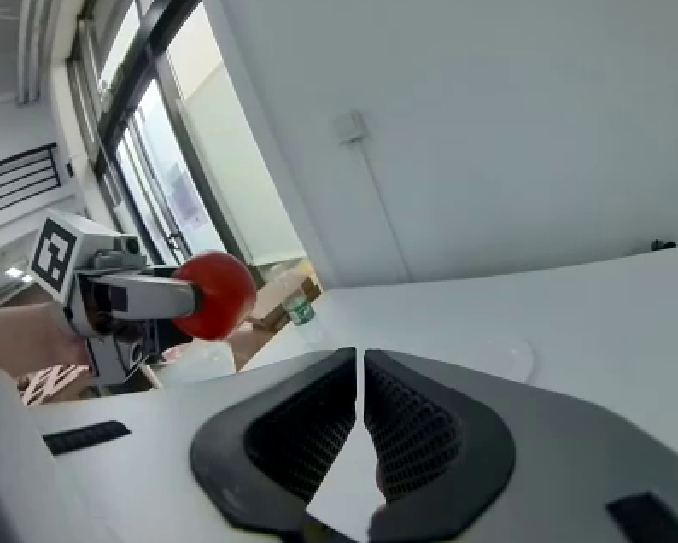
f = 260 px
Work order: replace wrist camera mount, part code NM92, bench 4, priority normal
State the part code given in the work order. NM92
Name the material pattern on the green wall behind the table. The wall is plain white, not green.
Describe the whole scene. A tilted view shows a white table against a plain pale wall, with dark-framed windows to the left. Black gripper fingers with a mesh-like inner surface fill the foreground. On the left, another gripper with a black-and-white square marker holds a red object, and a bottle is visible behind it.
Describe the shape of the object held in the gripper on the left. It is round, roughly like a ball.
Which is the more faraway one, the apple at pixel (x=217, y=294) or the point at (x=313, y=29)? point at (x=313, y=29)
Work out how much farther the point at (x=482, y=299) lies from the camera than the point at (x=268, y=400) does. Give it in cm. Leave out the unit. 48
